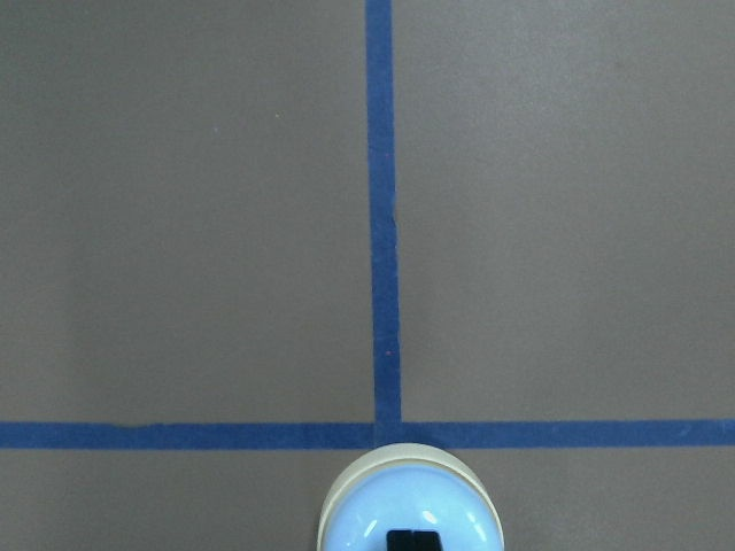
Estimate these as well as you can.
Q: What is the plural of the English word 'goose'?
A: Geese
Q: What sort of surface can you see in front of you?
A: A flat grey surface with lines on it
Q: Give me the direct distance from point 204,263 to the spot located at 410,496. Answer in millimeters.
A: 108 mm
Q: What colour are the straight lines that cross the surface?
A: Dark blue
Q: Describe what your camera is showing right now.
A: A shiny, light blue domed object with a pale rim sits at the bottom of the view, partly hidden by something black, on a grey surface marked with dark blue lines.
